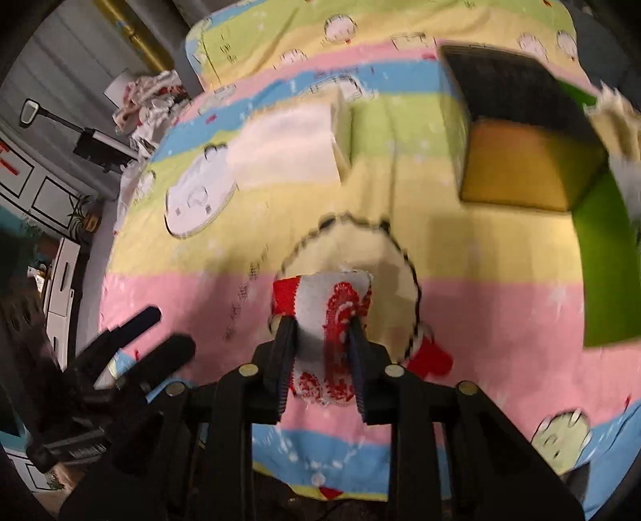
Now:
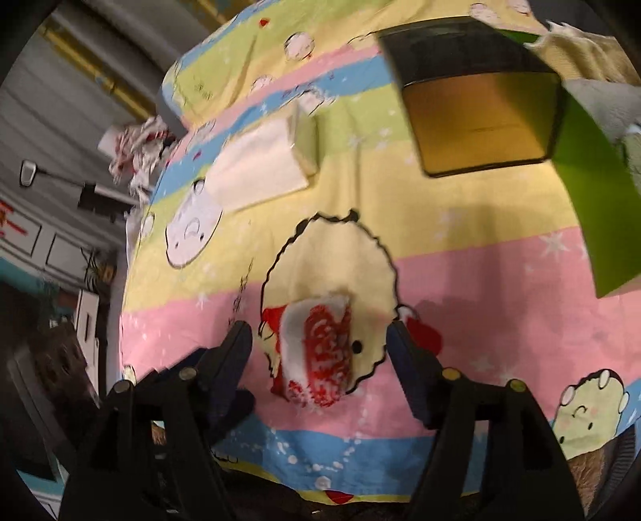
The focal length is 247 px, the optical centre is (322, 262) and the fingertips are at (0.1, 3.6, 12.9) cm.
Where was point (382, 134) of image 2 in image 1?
[421, 146]
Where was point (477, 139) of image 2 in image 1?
[516, 181]
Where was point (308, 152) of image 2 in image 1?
[344, 146]
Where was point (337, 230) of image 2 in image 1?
[365, 236]
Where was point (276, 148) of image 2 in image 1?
[313, 135]
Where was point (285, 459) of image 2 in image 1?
[285, 456]
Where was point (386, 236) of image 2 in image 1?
[413, 253]
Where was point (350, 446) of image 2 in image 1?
[353, 449]
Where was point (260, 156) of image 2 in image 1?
[293, 139]
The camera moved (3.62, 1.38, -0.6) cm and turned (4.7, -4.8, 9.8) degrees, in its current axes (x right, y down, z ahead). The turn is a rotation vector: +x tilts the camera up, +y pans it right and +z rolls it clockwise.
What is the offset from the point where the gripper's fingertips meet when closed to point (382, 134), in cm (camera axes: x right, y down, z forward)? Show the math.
In image 1: (421, 146)
Lens distortion: too large to triangulate
Depth by eye ~ 22.2 cm
Right of the camera ~ 6.2 cm
Down from the camera ~ -13.1 cm
From the fingertips = (right, down, depth) - fingertips = (6.2, -13.1, 22.2) - (0.1, 3.6, 12.9) = (6.1, -16.7, 9.3) cm
Between the fingers? no
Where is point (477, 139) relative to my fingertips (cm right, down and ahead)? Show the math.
In image 1: (516, 181)
Lens distortion: too large to triangulate
Depth by eye ~ 13.5 cm
Right of the camera ~ 11.2 cm
Down from the camera ~ -8.9 cm
From the fingertips = (right, down, depth) - fingertips = (11.2, -8.9, 13.5) - (0.1, 3.6, 12.9) = (11.1, -12.5, 0.6) cm
Between the fingers? no
